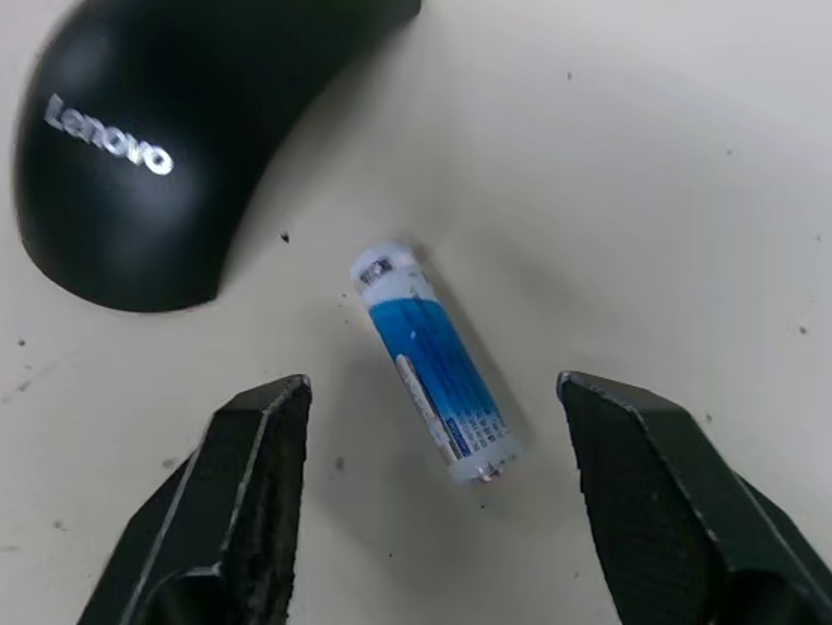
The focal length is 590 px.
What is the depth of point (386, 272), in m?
0.121
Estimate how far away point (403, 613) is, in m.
0.096
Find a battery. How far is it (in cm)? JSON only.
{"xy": [440, 376], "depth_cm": 11.1}
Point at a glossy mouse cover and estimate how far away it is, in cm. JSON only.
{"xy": [162, 104], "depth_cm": 11.0}
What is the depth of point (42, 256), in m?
0.120
